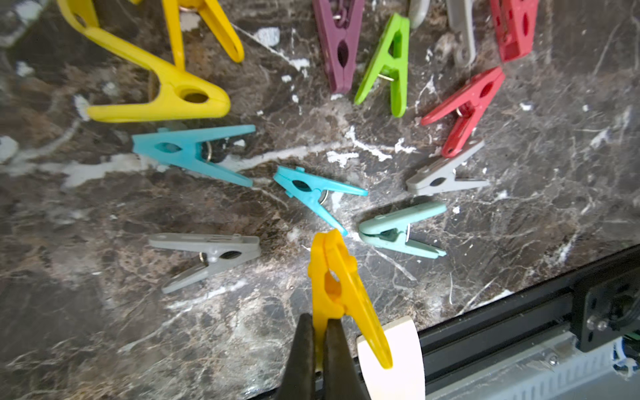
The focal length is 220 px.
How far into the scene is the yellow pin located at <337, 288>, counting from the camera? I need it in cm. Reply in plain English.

Along the camera's viewing axis, the yellow pin located at <337, 288> is 8.5 cm out.

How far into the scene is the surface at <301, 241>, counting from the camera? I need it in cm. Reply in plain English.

Along the camera's viewing axis, the surface at <301, 241> is 14.4 cm out.

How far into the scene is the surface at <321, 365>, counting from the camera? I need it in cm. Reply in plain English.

Along the camera's viewing axis, the surface at <321, 365> is 7.8 cm out.

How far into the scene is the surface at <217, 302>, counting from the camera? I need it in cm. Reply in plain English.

Along the camera's viewing axis, the surface at <217, 302> is 14.0 cm out.

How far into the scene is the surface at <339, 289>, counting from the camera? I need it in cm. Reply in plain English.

Along the camera's viewing axis, the surface at <339, 289> is 8.5 cm out.

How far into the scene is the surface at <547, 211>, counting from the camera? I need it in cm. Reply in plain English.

Along the camera's viewing axis, the surface at <547, 211> is 18.3 cm out.

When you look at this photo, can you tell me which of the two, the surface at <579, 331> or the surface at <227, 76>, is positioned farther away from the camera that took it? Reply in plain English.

Between the surface at <579, 331> and the surface at <227, 76>, the object deeper in the scene is the surface at <579, 331>.

